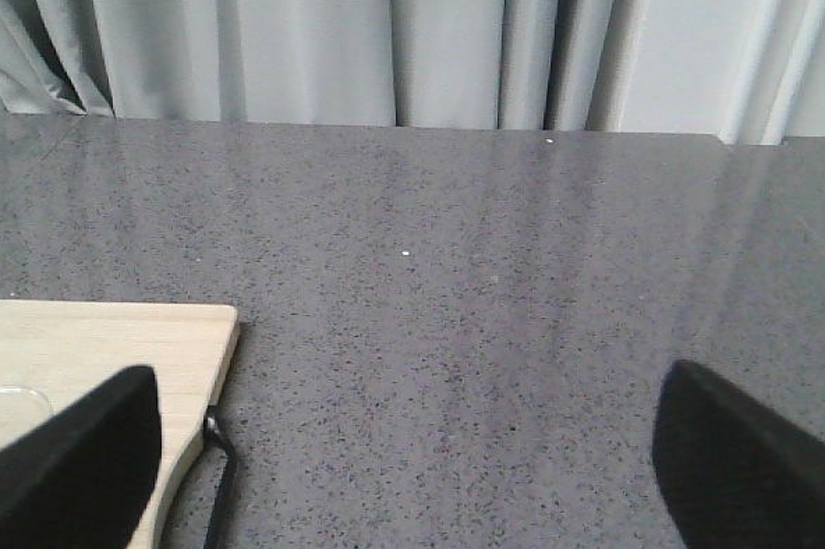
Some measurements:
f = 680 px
The black loop handle at (215,435) — how far ahead of the fingertips along the approach axis, in inches? Answer: 7.7 inches.
Left or right: where is the black loop handle at (215,435) relative to the jaws? Answer: Left.
Please tell me if, in the camera image, the end effector must shift up or down to be aimed at the black loop handle at (215,435). Answer: Down.
